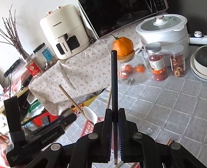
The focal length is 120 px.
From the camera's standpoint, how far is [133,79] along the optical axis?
53.1 cm

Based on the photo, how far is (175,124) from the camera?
0.992 feet

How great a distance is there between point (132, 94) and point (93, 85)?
13.57 inches

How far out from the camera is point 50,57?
2.285 feet

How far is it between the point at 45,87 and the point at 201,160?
859 mm

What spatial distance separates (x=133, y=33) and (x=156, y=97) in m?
0.42

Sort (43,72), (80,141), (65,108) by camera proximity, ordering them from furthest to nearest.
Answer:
1. (65,108)
2. (43,72)
3. (80,141)

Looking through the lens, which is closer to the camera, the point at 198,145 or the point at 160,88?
the point at 198,145

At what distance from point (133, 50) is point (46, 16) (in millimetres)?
498

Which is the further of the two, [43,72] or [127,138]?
[43,72]

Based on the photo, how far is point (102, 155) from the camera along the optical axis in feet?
0.21

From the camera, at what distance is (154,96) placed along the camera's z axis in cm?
41.5

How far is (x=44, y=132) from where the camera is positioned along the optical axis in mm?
172

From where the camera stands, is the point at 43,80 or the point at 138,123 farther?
the point at 43,80

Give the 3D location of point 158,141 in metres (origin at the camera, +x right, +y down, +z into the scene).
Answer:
(0.153, 0.166, 0.295)

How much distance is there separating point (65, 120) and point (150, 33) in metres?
0.40

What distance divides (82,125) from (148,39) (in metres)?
0.43

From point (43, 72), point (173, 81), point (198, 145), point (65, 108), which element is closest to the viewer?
point (198, 145)

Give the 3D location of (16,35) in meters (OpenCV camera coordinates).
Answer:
(-0.684, -0.359, 0.713)

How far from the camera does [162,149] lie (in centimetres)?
6.5

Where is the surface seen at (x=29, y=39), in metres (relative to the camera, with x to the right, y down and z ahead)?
(-0.609, -0.349, 0.812)

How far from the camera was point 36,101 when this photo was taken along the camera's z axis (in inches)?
33.98

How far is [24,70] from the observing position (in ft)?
3.03
